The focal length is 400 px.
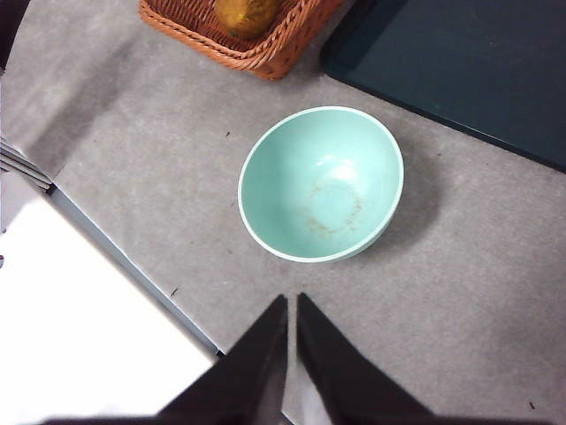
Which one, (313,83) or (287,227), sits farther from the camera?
(313,83)

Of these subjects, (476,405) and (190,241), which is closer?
(476,405)

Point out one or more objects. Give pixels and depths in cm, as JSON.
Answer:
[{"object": "dark tray", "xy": [469, 65], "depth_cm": 32.8}]

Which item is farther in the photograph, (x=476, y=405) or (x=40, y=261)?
(x=40, y=261)

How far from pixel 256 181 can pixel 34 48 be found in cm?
46.5

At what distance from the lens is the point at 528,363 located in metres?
0.247

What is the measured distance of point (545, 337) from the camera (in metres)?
0.249

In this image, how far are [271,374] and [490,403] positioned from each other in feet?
0.722

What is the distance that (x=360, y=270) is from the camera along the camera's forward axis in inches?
11.87

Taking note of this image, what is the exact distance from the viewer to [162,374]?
0.324m

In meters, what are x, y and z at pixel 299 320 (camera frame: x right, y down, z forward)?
(0.002, 0.028, 0.103)

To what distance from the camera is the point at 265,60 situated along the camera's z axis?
33.0 centimetres

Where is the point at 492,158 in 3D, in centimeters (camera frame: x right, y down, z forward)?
(15.1, -3.9, 29.9)

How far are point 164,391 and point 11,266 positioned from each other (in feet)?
0.762

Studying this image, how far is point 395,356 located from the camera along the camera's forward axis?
0.273 m

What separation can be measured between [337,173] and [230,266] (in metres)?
0.119

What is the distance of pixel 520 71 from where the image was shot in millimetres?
312

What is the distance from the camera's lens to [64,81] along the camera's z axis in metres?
0.505
